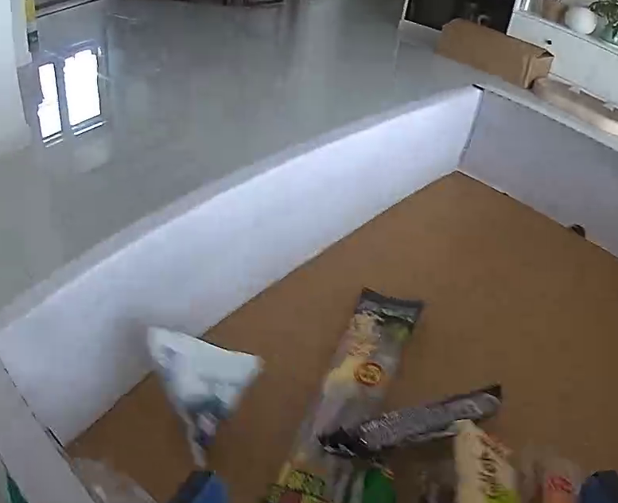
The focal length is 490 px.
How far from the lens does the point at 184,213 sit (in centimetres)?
24.1

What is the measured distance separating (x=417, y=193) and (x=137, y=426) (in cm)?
31.8

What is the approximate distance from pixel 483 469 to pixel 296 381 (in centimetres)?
11.7

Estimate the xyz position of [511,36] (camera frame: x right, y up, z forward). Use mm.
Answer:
(1194, 1423, 2716)

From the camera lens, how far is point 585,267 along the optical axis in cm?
38.5

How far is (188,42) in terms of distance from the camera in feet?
9.147

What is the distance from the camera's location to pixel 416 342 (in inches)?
11.91

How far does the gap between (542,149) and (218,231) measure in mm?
327

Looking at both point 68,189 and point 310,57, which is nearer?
point 68,189

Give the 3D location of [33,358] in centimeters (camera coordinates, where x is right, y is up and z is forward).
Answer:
(-13.0, -4.2, 19.9)

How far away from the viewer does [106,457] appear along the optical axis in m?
0.228

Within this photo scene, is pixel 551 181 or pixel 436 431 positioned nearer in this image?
pixel 436 431

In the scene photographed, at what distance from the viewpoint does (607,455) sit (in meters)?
0.239

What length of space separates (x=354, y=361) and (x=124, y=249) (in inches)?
5.64

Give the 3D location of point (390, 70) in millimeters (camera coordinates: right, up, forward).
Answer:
(403, 996, 2520)

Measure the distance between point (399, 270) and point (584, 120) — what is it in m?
2.504

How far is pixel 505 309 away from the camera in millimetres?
332

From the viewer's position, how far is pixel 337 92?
7.214ft

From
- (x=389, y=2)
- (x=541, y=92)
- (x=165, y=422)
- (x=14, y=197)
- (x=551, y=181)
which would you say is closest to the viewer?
(x=165, y=422)

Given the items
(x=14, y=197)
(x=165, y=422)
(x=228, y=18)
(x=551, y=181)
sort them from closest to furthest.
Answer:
1. (x=165, y=422)
2. (x=551, y=181)
3. (x=14, y=197)
4. (x=228, y=18)

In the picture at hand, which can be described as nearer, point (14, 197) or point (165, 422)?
point (165, 422)

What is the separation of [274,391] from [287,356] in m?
0.028

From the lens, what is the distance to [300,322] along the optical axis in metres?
0.310
